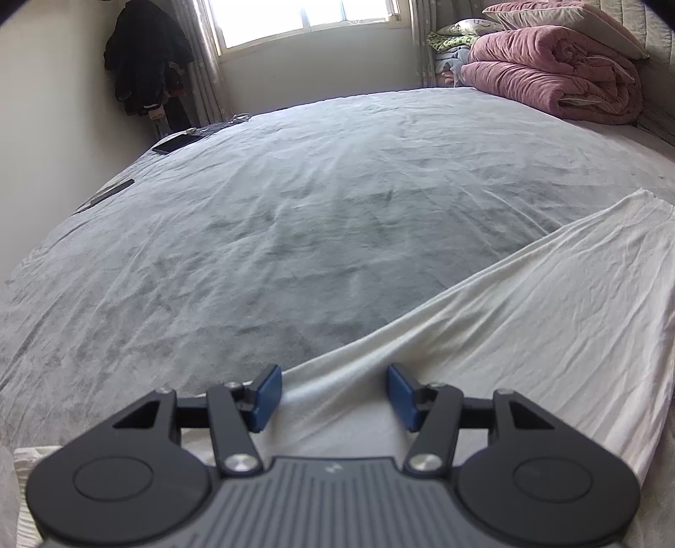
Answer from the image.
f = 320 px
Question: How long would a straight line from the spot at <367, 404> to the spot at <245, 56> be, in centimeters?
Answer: 256.3 cm

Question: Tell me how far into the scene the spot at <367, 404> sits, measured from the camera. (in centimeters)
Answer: Roughly 14.5 cm from the viewpoint.

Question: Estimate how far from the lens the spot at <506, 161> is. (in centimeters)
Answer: 36.9 cm, roughly.

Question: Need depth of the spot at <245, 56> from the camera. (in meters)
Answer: Close to 1.791 m.

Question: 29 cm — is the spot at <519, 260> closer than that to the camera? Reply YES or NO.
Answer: YES

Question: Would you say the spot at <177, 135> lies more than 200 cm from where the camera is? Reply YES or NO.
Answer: NO

